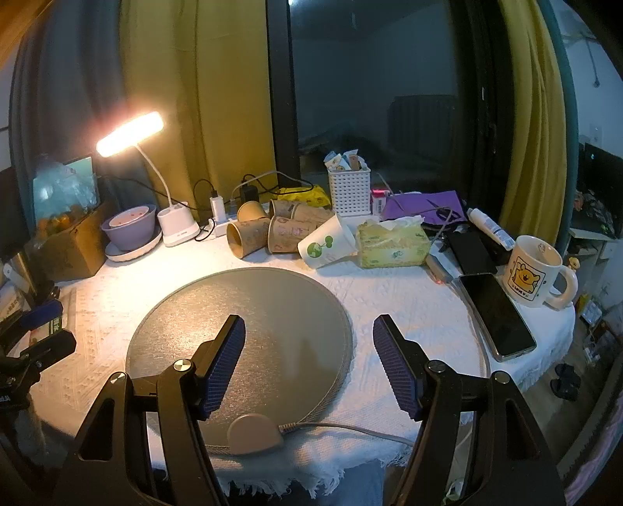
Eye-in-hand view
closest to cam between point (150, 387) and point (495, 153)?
point (150, 387)
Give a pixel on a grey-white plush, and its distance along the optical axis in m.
Not in the image.
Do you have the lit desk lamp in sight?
Yes.
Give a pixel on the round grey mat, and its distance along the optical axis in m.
(279, 344), 0.276 m
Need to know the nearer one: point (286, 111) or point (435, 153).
point (286, 111)
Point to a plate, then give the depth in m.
(138, 251), 0.469 m
